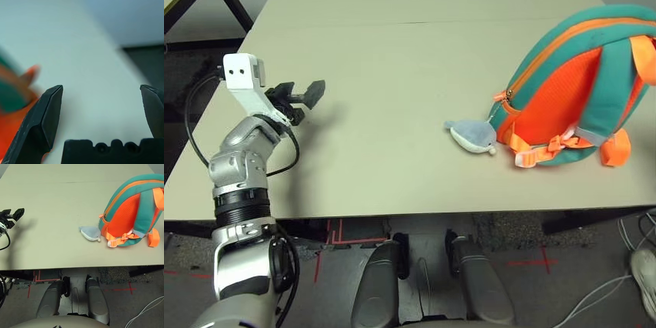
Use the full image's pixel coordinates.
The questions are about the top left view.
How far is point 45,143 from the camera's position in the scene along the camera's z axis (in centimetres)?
8.3

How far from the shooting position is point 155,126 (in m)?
0.092

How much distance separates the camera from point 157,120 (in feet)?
0.289

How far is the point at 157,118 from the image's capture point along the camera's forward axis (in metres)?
0.089

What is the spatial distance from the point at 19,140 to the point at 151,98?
0.302 feet

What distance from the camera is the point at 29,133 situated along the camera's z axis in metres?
0.073

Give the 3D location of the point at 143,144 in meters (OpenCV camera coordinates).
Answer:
(0.029, 0.030, 0.061)

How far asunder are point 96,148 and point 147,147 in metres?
0.024

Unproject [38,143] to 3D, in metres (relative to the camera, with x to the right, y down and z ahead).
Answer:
(-0.026, 0.036, 0.080)

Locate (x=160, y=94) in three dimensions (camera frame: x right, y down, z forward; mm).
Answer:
(57, 9, 93)

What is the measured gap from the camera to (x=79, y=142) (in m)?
0.065

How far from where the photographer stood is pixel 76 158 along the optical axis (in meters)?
0.058

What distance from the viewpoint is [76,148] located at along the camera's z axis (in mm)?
62

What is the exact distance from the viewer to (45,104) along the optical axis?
89 mm

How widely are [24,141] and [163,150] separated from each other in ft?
0.219
